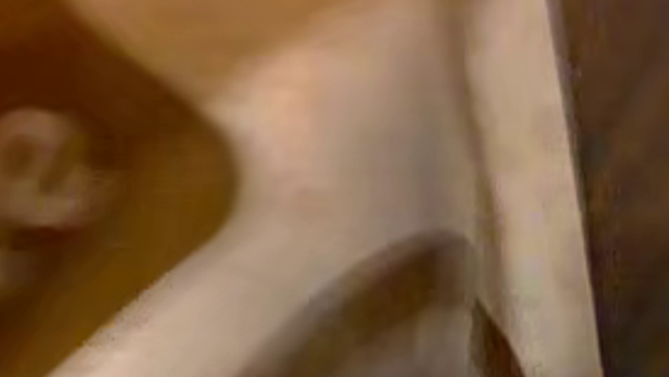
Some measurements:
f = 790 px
> Where along the depth axis is the spot at pixel (x=531, y=96), counting from the camera in centimeters?
Approximately 8.8 centimetres.
> Where along the depth axis is the spot at pixel (x=546, y=132), counting from the camera in centimeters?
Approximately 9.0 centimetres.
> Where along the depth axis is the spot at pixel (x=645, y=147), counting from the camera in centimeters?
Approximately 9.1 centimetres.
